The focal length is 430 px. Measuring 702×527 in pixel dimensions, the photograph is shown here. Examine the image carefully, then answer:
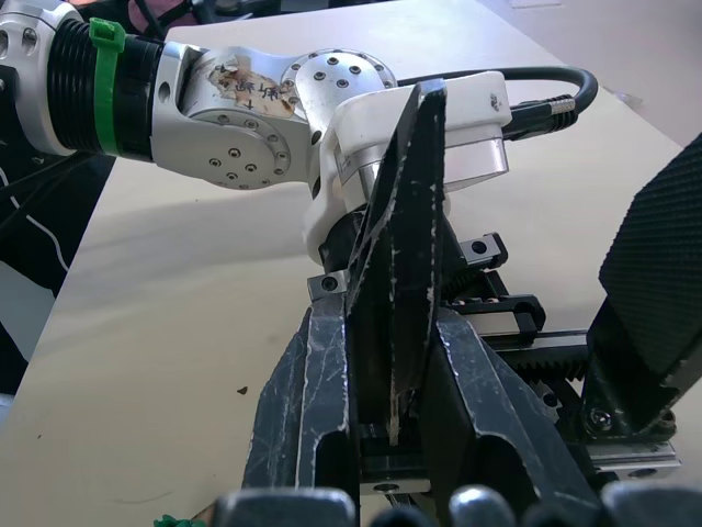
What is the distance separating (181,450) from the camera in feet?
0.533

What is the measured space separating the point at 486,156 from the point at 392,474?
0.279ft

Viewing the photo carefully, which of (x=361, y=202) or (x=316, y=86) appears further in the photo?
(x=316, y=86)

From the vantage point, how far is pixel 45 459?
16.4 cm

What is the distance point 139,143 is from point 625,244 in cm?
19.7

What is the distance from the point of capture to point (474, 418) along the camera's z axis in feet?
0.200

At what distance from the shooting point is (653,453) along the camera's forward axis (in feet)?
0.329

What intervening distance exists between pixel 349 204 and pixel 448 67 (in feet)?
0.998

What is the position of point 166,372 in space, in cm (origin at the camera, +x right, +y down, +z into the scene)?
(-8.2, 4.9, 18.7)

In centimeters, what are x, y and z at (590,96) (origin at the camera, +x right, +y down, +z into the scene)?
(7.6, -5.3, 14.0)

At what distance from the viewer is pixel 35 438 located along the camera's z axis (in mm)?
170

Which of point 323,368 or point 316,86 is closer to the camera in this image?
point 323,368

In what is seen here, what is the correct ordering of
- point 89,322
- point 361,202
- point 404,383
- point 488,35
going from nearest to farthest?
point 404,383 < point 361,202 < point 89,322 < point 488,35

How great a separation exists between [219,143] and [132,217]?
0.107 m

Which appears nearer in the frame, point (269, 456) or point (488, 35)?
point (269, 456)

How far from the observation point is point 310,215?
0.168m

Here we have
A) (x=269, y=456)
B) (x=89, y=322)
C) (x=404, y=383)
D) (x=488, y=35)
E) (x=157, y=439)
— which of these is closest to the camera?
(x=269, y=456)

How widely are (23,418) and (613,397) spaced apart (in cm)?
21.5

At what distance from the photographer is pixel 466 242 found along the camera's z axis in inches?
5.83

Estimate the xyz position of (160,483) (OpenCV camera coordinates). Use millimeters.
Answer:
(-70, 81, 155)

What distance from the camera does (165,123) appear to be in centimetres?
19.1

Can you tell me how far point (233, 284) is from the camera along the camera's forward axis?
0.223 m
